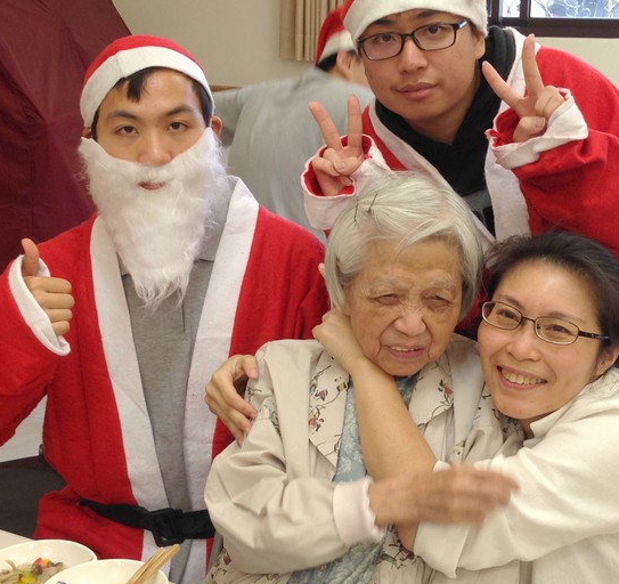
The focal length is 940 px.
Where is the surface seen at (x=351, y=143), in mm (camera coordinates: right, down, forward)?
(75, -263, 1679)

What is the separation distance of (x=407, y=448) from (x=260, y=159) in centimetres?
126

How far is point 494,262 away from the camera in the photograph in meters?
1.49

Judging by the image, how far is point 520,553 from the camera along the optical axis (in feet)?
4.09

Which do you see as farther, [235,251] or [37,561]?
[235,251]

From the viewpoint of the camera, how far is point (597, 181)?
1.41 m

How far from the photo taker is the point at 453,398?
1.49m

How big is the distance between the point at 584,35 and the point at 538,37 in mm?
316

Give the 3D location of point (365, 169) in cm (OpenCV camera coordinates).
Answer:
(10, -21, 161)

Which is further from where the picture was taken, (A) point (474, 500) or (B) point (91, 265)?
(B) point (91, 265)

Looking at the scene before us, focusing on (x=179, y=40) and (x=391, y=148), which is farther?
(x=179, y=40)

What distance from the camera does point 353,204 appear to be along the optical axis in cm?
154

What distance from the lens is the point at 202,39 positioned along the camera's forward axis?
6794mm

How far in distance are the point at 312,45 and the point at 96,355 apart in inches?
188

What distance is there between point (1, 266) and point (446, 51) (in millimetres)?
4388

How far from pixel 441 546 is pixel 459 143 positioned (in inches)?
30.8

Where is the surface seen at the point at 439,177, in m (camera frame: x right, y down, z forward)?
(0.23, -0.20, 1.68)

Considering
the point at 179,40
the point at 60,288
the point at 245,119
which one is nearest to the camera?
the point at 60,288

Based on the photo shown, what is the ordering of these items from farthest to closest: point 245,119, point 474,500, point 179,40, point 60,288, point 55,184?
point 179,40
point 55,184
point 245,119
point 60,288
point 474,500

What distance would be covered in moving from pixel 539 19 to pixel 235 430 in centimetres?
478

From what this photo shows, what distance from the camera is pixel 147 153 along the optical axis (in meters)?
1.73

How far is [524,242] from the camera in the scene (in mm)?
1444

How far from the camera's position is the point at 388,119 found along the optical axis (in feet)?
5.92
